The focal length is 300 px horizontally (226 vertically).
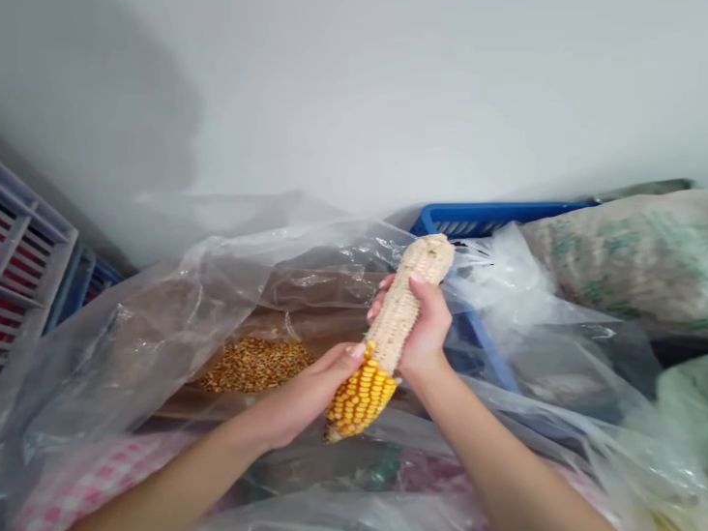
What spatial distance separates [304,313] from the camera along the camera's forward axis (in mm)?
618

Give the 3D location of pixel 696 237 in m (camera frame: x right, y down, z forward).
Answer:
(0.394, -0.039, 0.395)

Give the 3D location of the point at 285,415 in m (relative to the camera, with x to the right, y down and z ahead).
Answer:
(-0.046, 0.133, 0.185)

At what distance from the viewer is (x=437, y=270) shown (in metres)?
0.253

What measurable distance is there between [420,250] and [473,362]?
22.2cm

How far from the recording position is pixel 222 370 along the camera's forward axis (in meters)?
0.624

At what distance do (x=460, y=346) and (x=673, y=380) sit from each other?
7.81 inches

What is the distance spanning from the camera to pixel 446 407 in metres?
0.226

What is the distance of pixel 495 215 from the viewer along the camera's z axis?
605 millimetres

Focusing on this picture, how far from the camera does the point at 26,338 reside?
0.273 m

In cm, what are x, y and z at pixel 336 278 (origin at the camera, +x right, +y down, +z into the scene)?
(-2.6, 2.7, 44.4)

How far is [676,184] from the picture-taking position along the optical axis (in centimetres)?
59.0

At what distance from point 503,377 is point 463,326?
89 millimetres

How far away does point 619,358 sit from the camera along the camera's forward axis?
1.180 feet

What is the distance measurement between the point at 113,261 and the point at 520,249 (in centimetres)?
75.3

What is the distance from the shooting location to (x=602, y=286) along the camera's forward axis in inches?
17.45

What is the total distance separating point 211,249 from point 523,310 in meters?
0.401
